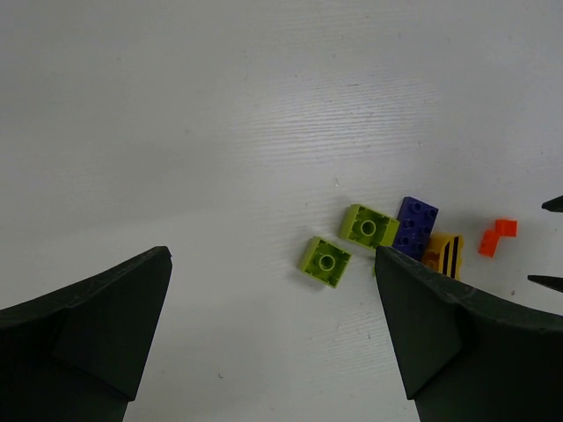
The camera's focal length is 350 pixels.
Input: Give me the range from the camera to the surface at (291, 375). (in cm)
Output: 29.4 centimeters
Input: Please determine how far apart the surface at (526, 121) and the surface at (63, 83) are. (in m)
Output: 0.417 meters
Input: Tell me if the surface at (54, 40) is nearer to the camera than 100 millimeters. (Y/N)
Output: N
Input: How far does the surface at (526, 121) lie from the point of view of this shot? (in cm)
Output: 33.8 centimeters
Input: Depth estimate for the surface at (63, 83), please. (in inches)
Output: 10.4 inches
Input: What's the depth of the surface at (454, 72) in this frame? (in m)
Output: 0.323 meters
